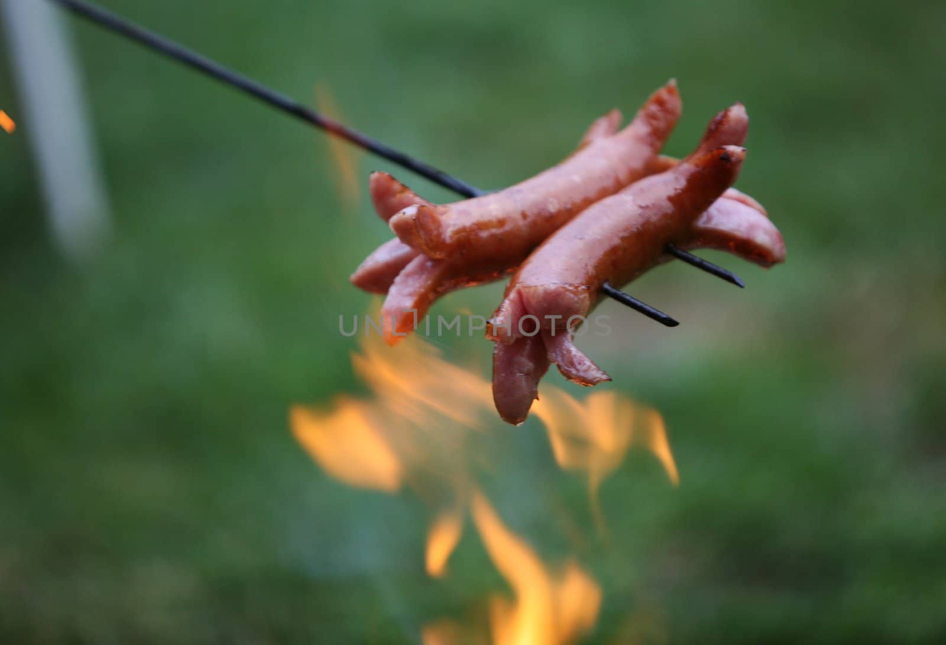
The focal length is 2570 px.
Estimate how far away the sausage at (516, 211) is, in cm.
89.0
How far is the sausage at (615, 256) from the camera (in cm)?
87.1
